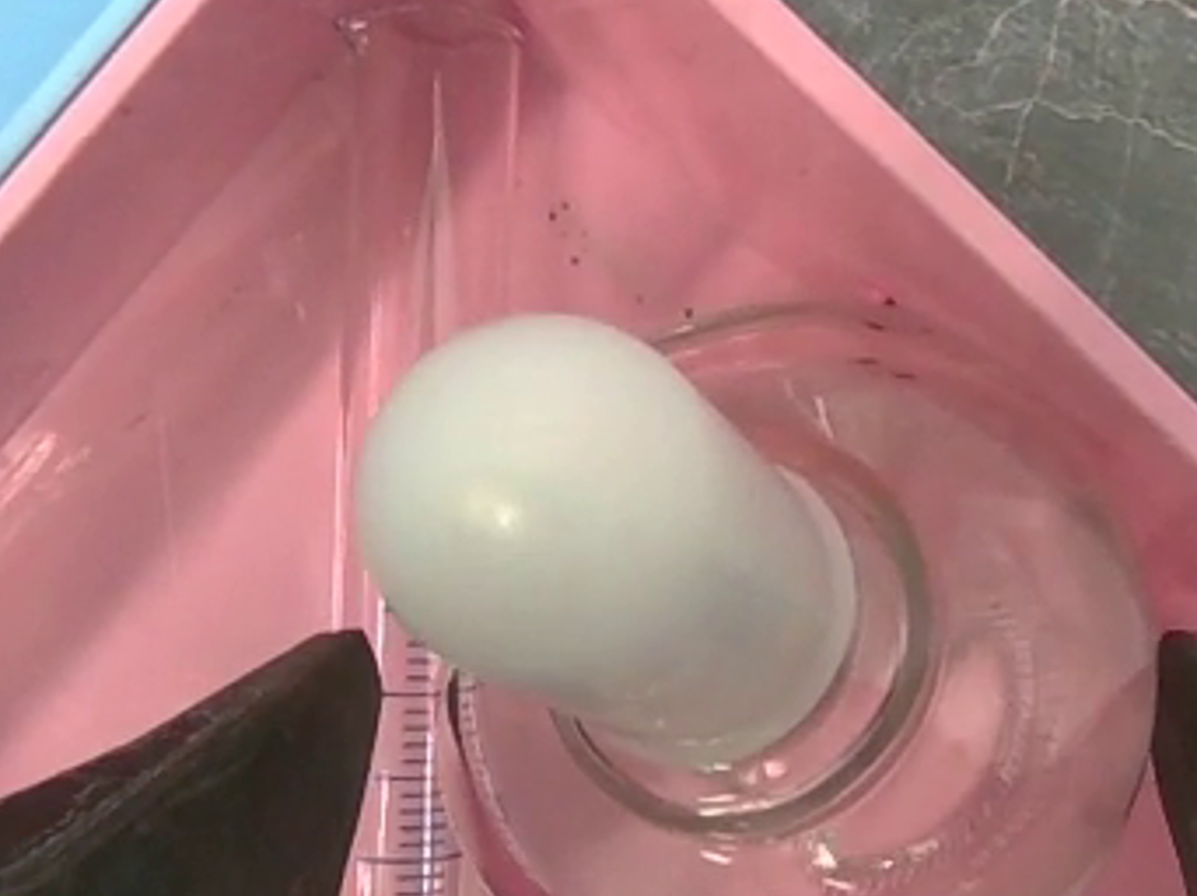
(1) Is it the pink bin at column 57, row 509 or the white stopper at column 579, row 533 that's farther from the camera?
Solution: The pink bin
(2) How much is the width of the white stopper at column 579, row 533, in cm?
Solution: 2.5 centimeters
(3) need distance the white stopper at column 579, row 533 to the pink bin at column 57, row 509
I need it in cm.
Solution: 11.1 centimeters
